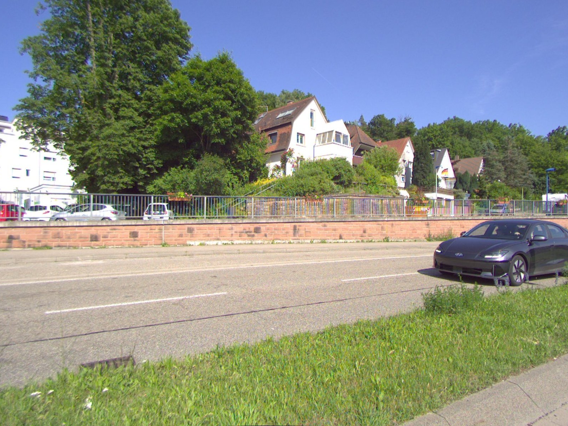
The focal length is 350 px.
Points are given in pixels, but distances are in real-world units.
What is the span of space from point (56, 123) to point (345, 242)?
24.5 metres

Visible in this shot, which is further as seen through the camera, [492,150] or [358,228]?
[492,150]

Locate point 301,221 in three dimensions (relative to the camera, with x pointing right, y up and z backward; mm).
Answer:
(889, -416, -17677)

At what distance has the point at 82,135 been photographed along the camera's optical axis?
29.0 m

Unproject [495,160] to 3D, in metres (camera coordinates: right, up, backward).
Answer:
(42.33, 9.99, -71.69)

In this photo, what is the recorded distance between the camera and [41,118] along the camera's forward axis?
24.9 m

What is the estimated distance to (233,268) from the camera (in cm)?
934

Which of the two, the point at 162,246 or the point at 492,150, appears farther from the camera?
the point at 492,150

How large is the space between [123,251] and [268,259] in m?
4.88

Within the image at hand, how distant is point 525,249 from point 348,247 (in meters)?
7.49

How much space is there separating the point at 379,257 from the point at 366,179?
18.1 m

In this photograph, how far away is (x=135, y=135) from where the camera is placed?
94.6ft

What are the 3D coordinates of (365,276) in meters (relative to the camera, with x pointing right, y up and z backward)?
(1.97, -1.48, -8.58)

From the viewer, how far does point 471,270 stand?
8.53 meters

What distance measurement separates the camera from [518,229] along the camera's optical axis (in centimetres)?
925

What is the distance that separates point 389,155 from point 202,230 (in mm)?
25468

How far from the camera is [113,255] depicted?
1120 centimetres

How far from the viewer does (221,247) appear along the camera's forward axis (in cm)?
1339

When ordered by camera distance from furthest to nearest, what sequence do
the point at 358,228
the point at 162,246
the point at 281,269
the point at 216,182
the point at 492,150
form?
the point at 492,150
the point at 216,182
the point at 358,228
the point at 162,246
the point at 281,269

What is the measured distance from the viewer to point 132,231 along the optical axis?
46.2 feet

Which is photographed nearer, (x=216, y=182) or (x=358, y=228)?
(x=358, y=228)

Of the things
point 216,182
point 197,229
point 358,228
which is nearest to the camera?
point 197,229

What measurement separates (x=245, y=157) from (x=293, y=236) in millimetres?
14808
